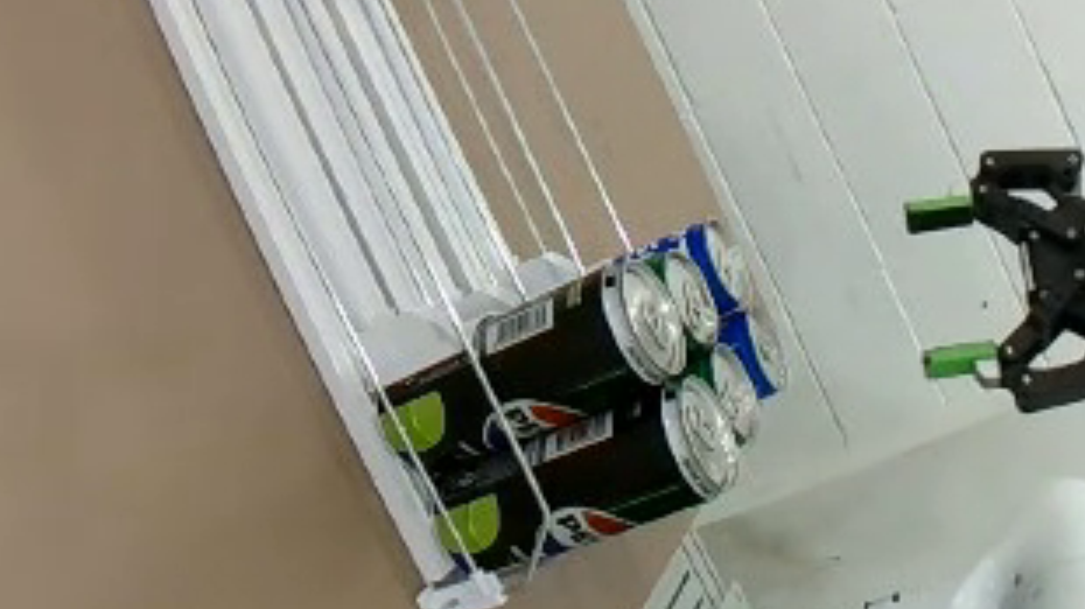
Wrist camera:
Input: Estimate the real-world distance between the white rack at (x=386, y=243) and the black can at (x=649, y=460). Measure in metres.
Output: 0.196
Input: From where this photo was taken, how far away is the black can at (x=649, y=460)? Measure in metres.
Output: 0.529
